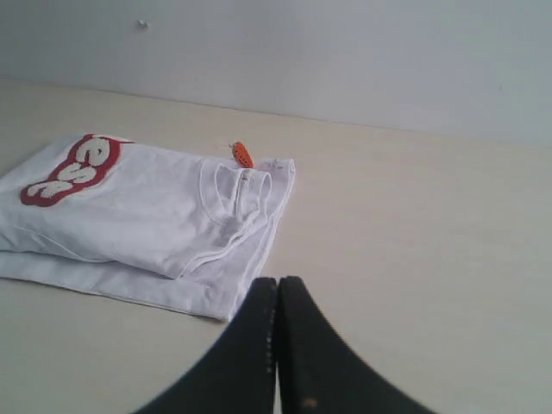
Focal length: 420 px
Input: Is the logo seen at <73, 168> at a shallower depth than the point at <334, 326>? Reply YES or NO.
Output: NO.
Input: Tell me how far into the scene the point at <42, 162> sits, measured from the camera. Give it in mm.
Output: 509 millimetres from the camera.
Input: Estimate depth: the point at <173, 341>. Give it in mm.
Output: 324 millimetres from the camera.
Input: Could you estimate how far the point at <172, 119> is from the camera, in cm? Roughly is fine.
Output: Roughly 67 centimetres from the viewpoint.
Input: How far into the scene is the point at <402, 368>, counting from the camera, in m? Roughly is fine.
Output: I'd estimate 0.31 metres.
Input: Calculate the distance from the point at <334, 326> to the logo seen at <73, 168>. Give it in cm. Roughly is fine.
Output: Straight line: 35 centimetres.
